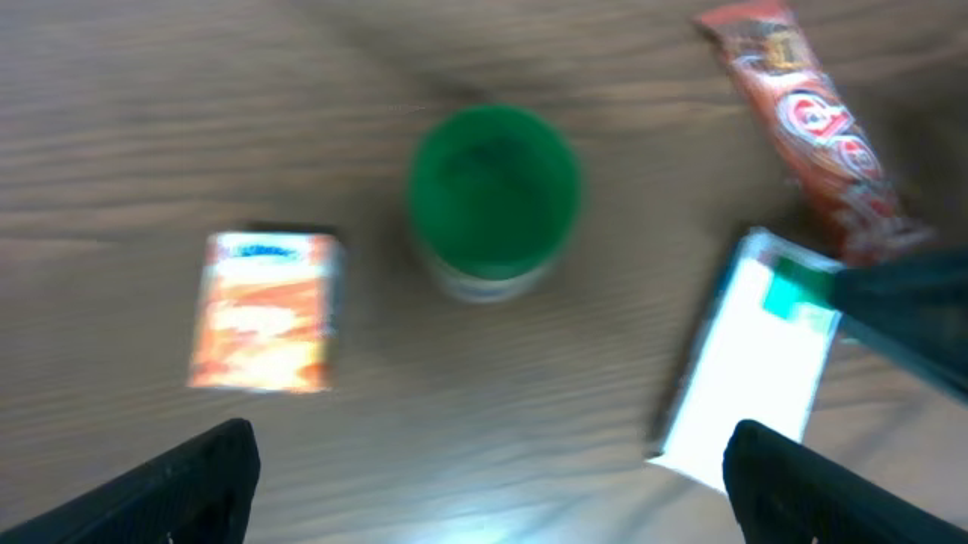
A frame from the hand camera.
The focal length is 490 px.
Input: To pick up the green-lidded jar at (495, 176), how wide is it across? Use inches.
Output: 2.5 inches
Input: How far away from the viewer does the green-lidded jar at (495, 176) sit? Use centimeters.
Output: 18.6 centimeters
